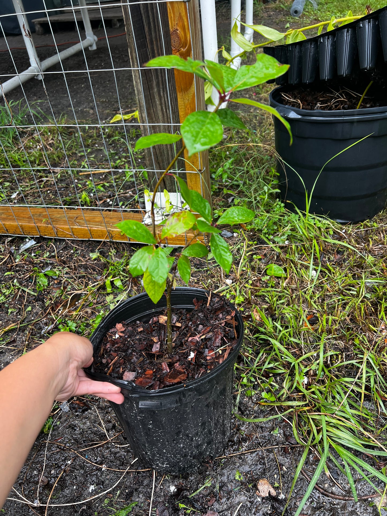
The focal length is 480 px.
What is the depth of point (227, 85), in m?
0.511
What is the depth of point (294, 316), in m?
1.061
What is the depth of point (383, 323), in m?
1.029
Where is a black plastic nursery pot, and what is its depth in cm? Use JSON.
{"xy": [174, 407], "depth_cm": 74.5}
